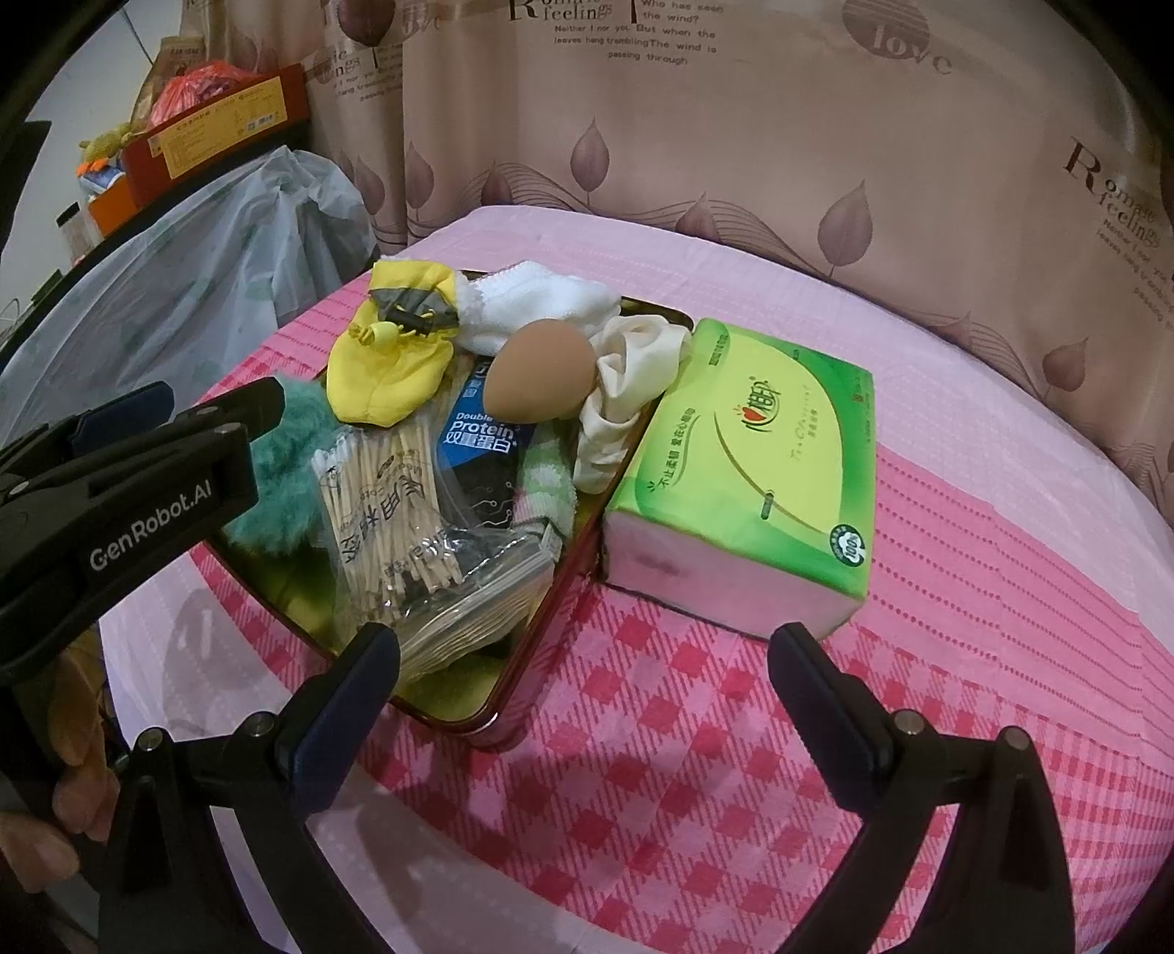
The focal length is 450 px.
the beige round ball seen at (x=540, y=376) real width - 4.4cm
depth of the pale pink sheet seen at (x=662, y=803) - 13.7cm
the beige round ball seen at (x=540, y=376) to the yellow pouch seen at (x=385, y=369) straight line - 6.5cm
